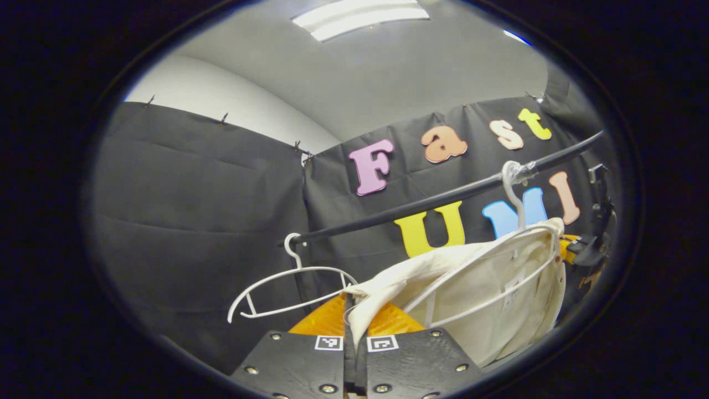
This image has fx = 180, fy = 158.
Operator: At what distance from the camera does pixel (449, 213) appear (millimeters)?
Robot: Roughly 700 millimeters.
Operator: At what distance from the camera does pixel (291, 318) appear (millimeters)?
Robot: Roughly 646 millimeters.
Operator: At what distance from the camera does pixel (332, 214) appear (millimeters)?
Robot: Roughly 1012 millimeters.
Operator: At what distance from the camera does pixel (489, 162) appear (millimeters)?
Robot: Roughly 652 millimeters.
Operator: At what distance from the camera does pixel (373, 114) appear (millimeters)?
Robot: Roughly 2217 millimeters.
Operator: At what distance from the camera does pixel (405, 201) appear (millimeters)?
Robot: Roughly 869 millimeters.
